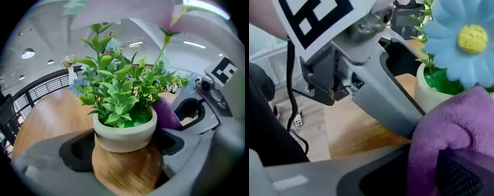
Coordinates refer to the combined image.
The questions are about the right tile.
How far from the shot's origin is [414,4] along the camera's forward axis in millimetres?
939

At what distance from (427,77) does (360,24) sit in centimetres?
8.6

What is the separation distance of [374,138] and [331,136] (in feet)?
0.215

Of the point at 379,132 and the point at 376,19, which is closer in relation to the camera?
the point at 376,19

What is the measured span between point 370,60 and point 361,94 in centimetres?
2.7

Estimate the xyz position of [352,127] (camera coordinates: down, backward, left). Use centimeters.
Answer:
(4.4, -19.6, 2.9)

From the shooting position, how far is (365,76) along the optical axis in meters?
0.087

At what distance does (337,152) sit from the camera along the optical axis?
0.166 metres

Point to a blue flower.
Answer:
(476, 41)

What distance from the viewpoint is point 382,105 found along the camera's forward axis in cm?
9.5

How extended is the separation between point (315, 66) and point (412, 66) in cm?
12.9

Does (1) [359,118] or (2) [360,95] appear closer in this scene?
(2) [360,95]

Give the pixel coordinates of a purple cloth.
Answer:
(449, 138)

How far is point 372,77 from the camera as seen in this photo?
0.287 ft

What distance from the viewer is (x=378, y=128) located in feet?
0.599

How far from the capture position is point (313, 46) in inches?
3.17

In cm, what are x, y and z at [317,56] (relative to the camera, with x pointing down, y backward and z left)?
(-2.8, -9.0, 4.0)

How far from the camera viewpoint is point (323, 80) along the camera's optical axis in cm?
10.0
